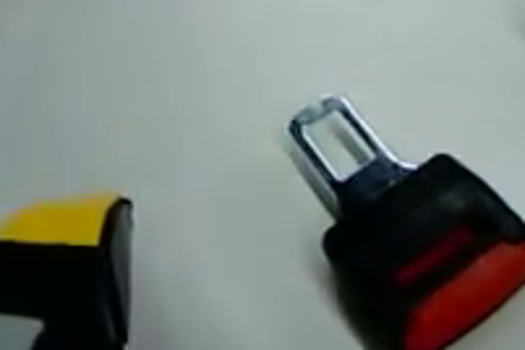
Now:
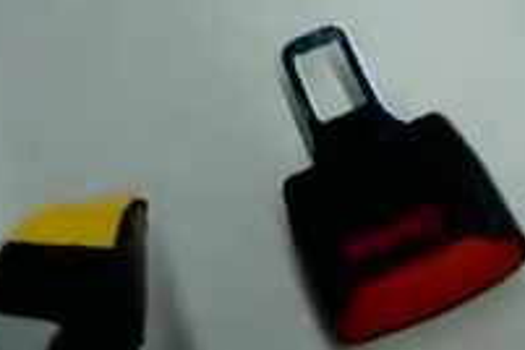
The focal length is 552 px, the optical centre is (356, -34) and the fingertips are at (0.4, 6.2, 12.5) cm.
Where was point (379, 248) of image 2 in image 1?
[426, 267]
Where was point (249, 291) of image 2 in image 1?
[305, 341]
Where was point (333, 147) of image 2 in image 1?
[354, 201]
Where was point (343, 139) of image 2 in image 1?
[361, 193]
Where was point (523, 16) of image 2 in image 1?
[488, 60]
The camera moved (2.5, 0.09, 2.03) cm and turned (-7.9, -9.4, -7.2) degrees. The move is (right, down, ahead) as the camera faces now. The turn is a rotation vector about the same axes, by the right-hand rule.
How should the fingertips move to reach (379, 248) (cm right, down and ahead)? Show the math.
Match in image 1: (426, 267)
Lens distortion: large, but it has little effect on this depth
Corrected for the turn = (426, 267) rotated by (7.9, 9.4, 7.2) degrees = (480, 193)
Parallax in x = 480 - 379 = 101 px
Pixels from centre = 480 - 356 = 124 px
Depth = (focal length × move right - pixels from centre × move ahead) / parallax = (552 × 2.5 - 124 × 2.03) / 101 = (1380 - 251.72) / 101 = 1128.28 / 101 = 11.2 cm
Right of the camera ≈ 0.5 cm
Down from the camera ≈ 6.3 cm
From the fingertips = (right, down, depth) - fingertips = (0.5, 6.3, 11.2) - (0.4, 6.2, 12.5) = (0.1, 0.1, -1.3) cm
Between the fingers? yes
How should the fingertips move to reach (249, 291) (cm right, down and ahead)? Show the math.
Match in image 1: (305, 341)
Lens distortion: large, but it has little effect on this depth
Corrected for the turn = (305, 341) rotated by (7.9, 9.4, 7.2) degrees = (358, 234)
Parallax in x = 358 - 249 = 109 px
Pixels from centre = 358 - 356 = 2 px
Depth = (focal length × move right - pixels from centre × move ahead) / parallax = (552 × 2.5 - 2 × 2.03) / 109 = (1380 - 4.06) / 109 = 1375.94 / 109 = 12.6 cm
Right of the camera ≈ -2.8 cm
Down from the camera ≈ 8.6 cm
From the fingertips = (right, down, depth) - fingertips = (-2.8, 8.6, 12.6) - (0.4, 6.2, 12.5) = (-3.2, 2.4, 0.1) cm
Between the fingers? no
